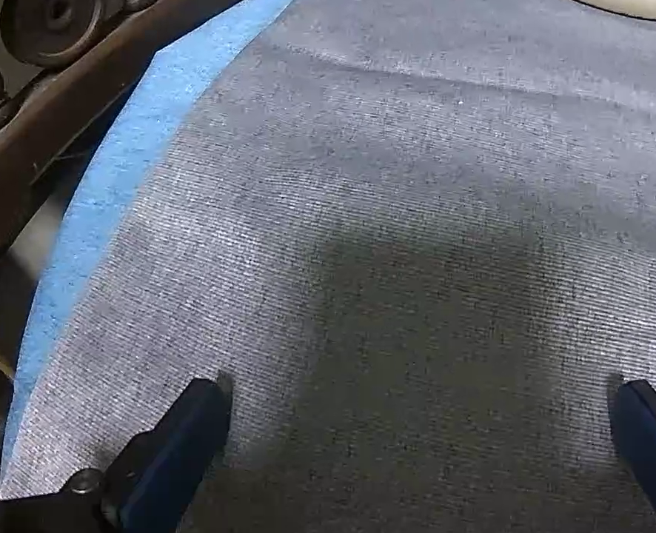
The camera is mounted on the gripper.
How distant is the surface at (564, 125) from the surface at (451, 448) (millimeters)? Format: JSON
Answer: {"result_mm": 127}
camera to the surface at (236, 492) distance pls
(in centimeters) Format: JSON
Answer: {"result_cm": 10.3}
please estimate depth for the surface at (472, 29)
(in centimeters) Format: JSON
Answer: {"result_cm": 19.6}
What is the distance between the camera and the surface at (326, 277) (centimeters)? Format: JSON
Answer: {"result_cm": 13.1}
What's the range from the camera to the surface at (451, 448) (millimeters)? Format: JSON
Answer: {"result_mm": 101}
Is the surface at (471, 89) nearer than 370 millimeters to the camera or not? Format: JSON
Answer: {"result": true}
